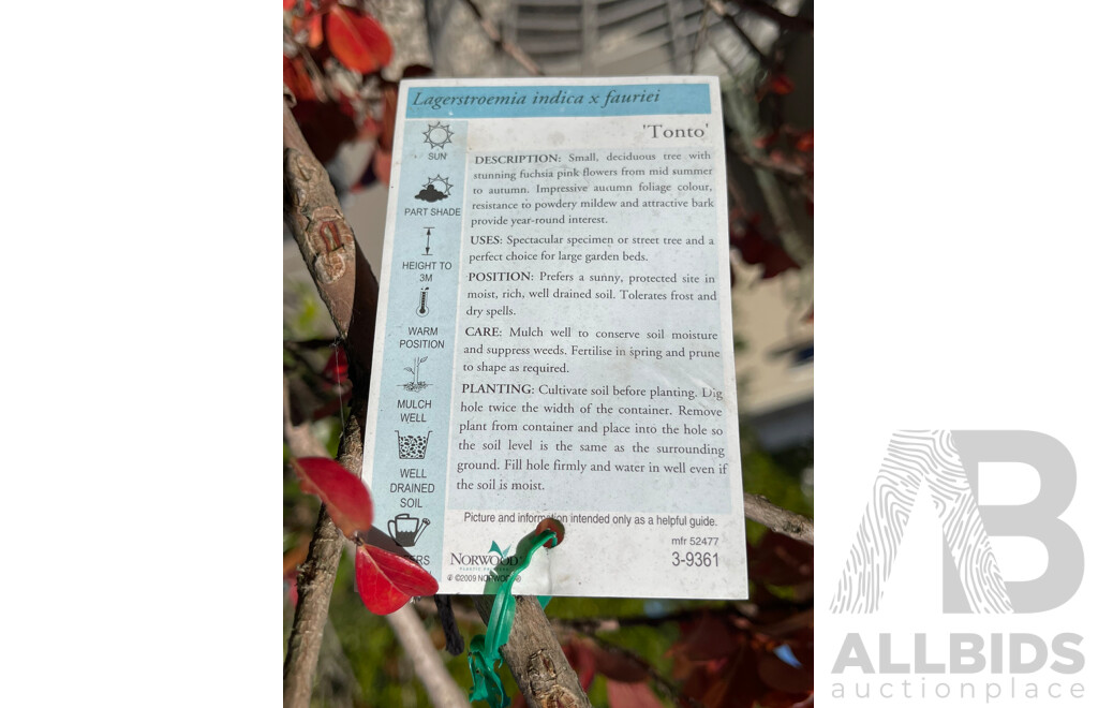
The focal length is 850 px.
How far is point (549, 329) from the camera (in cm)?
20.9
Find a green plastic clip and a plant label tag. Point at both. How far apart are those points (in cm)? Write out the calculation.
Green plastic clip: pixel (500, 630), depth ≈ 19.5 cm
Plant label tag: pixel (557, 339), depth ≈ 20.8 cm
Difference across the image ≈ 6.8 cm
Depth difference = 20.8 - 19.5 = 1.3 cm
Total distance = √(difference across the image² + depth difference²) = √(6.8² + 1.3²) = 6.9 cm
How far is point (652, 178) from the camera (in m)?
0.219
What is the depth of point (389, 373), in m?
0.208
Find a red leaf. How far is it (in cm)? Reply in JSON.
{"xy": [336, 492], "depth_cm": 20.1}
